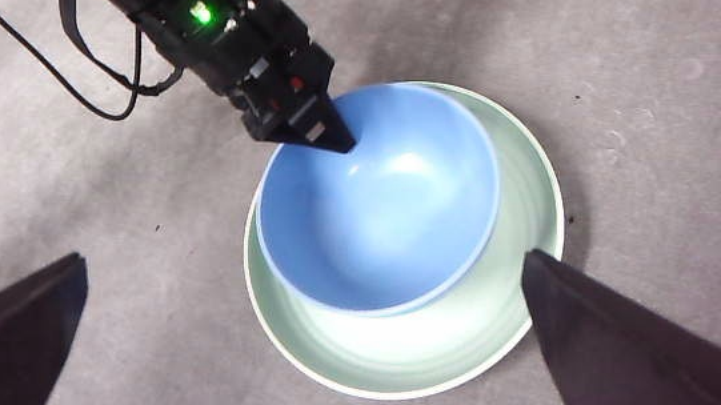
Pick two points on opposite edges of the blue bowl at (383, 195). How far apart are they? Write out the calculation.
True size ≈ 13.8 cm
Opposite edges: (292, 289), (469, 112)
Apparent size = √((469 − 292)² + (289 − 112)²) = 250 px
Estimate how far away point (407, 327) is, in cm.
35.1
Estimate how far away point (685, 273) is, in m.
0.31
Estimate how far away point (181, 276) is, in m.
0.44
